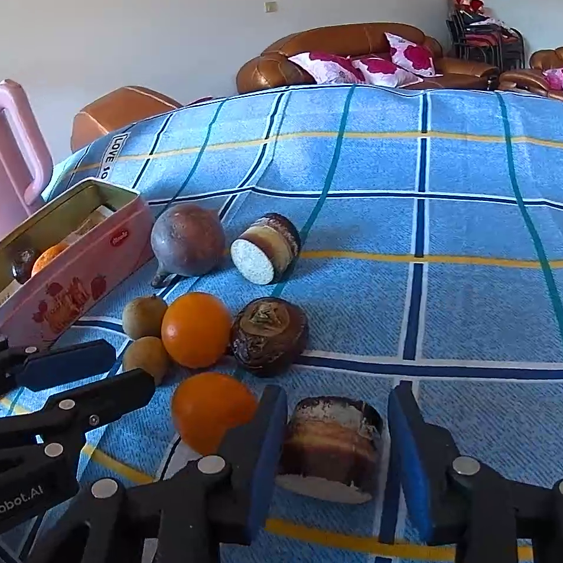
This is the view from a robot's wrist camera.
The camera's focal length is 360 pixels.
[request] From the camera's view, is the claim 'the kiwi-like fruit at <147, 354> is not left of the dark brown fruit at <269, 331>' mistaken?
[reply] yes
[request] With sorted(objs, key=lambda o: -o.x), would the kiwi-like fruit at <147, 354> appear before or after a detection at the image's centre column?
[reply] after
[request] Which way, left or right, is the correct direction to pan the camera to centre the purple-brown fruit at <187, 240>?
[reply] left
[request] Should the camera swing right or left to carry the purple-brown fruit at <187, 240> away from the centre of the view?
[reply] right
